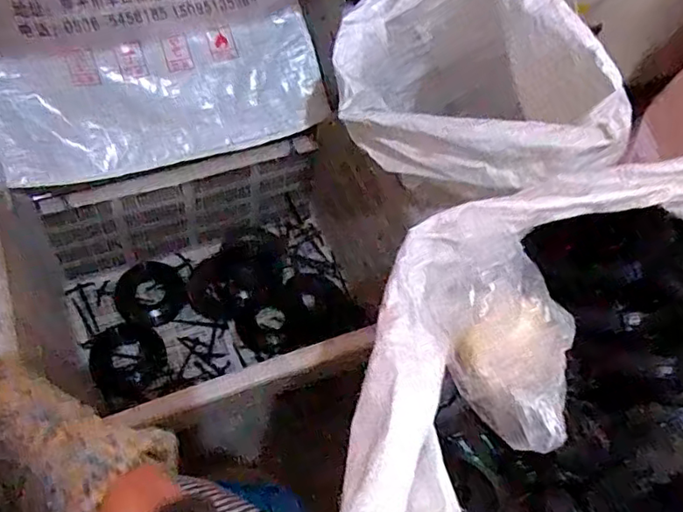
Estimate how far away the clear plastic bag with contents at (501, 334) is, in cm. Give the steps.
Opposite edges: (475, 261), (543, 454)
Actual size ≈ 17.1 cm
Size in pixels = sqrt((543 - 475)^2 + (454 - 261)^2) = 205 px
Focal length ≈ 570 px
Depth = focal length * actual size / size in pixels = 570 * 17.1 / 205 = 47.5 cm
